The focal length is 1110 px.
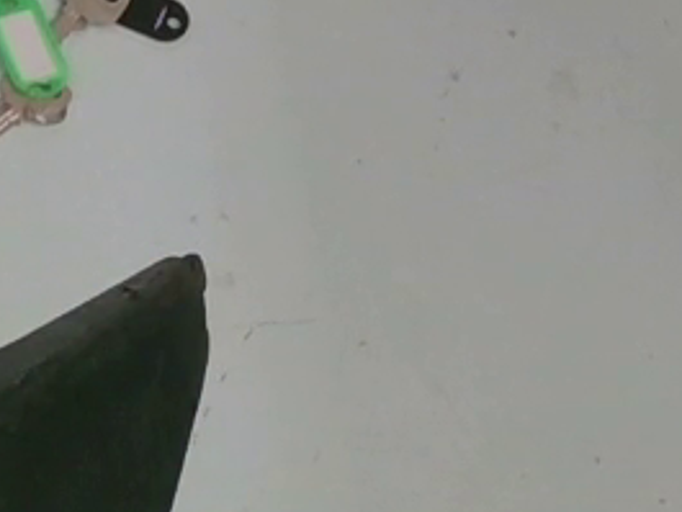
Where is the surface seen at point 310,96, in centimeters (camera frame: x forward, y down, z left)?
(50.7, -7.3, 1.2)

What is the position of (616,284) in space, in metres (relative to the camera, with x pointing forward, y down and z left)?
(0.524, 0.014, -0.133)

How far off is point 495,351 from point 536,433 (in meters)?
0.040

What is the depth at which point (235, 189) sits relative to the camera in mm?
478

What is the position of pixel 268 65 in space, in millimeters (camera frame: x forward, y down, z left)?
(504, -86, 30)

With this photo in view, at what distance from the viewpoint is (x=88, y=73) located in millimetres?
475

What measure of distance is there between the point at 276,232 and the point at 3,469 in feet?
1.237

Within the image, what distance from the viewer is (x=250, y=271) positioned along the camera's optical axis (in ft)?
1.535

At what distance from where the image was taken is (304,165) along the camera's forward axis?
1.615 ft

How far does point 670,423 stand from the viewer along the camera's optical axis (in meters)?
0.508

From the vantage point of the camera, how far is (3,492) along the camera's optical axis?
10.1cm

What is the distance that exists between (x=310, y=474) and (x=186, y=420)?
303 mm

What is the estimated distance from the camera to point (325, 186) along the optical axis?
493mm

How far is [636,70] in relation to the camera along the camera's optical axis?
22.77 inches

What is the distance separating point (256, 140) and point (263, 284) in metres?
0.065

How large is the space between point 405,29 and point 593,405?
0.200 meters

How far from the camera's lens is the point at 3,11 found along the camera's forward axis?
46.6 cm
